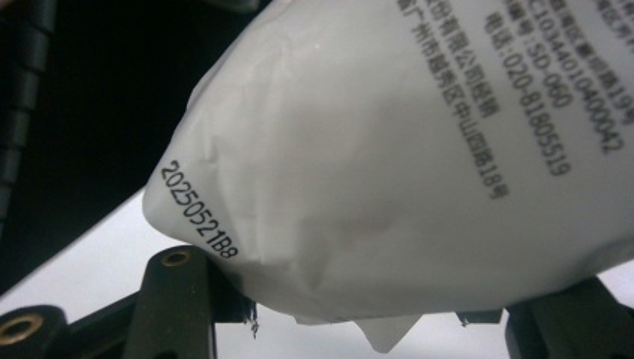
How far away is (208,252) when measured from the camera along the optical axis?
7.6 cm

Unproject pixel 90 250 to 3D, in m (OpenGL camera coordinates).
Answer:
(-0.246, -0.078, -0.351)

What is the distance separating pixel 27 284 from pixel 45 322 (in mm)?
379

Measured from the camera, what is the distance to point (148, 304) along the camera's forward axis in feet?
0.203

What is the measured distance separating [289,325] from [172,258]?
5.67 inches

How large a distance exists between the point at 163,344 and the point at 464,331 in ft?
0.530

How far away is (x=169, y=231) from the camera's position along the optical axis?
0.248ft

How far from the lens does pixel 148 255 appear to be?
0.309 metres

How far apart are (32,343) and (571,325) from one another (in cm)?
9.5

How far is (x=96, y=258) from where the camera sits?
0.337 metres

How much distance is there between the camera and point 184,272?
7.1cm

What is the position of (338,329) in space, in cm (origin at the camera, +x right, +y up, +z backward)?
(1.3, -8.7, -18.8)

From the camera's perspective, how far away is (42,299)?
0.309m

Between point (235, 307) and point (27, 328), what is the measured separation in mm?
40

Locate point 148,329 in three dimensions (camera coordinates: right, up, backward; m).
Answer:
(-0.029, -0.026, -0.056)

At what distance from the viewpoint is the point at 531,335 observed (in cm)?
6.2

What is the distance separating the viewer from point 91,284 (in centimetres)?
30.1

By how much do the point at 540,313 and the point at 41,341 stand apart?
91mm
